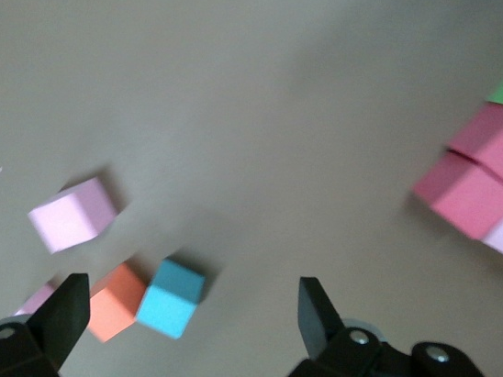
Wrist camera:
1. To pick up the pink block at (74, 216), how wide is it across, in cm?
Approximately 6.4 centimeters.
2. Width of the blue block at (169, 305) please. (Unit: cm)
About 6.4 centimeters, judging by the image.
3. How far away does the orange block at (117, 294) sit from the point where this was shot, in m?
Depth: 0.468 meters.
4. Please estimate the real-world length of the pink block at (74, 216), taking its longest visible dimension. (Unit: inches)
Around 3.6 inches long.
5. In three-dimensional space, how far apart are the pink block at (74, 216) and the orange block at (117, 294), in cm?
roughly 12.9 centimeters
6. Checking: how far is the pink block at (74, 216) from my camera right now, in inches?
It's 16.4 inches away.
